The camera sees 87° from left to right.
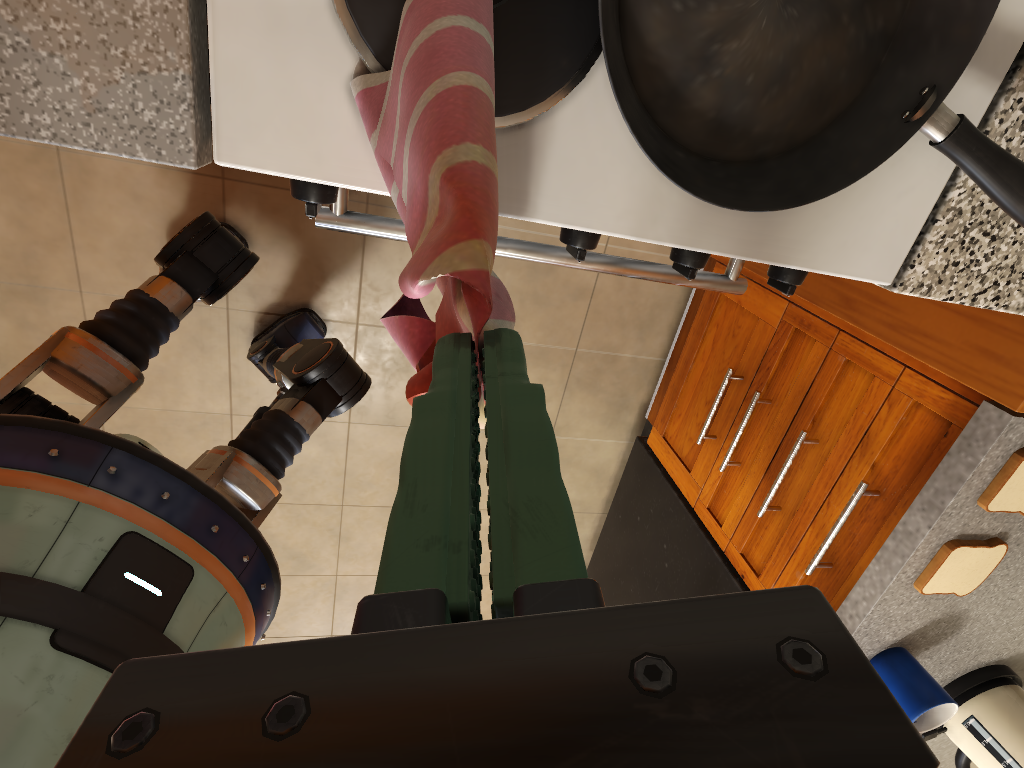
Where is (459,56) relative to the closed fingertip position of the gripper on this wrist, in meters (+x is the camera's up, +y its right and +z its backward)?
(0.126, -0.012, -0.053)

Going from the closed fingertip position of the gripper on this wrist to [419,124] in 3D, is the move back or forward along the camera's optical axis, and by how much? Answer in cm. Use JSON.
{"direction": "forward", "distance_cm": 3.9}

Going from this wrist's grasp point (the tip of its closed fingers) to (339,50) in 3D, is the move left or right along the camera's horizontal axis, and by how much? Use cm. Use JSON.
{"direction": "left", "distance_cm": 10.2}

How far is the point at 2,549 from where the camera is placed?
0.400 metres

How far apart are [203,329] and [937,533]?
1508mm

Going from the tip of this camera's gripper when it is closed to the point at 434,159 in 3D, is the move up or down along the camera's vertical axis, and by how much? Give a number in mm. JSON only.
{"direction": "up", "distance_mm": 68}

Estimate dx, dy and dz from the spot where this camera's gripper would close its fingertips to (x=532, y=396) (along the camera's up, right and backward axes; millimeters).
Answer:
(-12, 15, 43)

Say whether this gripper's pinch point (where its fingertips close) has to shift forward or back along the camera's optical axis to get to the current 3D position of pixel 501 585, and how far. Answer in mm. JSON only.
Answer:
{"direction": "back", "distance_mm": 89}

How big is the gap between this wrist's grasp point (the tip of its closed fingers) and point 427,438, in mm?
59

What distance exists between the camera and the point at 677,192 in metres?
0.437

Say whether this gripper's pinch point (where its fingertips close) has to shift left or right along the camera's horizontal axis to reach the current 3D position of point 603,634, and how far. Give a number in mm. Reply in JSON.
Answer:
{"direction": "right", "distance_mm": 20}

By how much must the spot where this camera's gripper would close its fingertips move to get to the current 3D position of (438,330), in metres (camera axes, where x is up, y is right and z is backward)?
(0.012, -0.020, -0.046)

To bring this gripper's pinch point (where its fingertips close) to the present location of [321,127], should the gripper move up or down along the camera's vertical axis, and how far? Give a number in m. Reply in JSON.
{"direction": "up", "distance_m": 0.167}

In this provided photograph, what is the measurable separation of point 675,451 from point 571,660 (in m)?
1.451

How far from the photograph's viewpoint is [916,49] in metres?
0.389

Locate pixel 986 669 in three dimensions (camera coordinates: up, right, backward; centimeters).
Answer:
(-51.7, 86.0, -97.0)

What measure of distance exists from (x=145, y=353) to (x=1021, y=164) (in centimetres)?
96.7

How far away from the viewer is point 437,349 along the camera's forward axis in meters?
0.154

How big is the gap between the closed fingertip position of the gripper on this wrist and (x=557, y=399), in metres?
1.458

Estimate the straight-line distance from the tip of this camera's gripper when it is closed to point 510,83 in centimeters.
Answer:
28.2
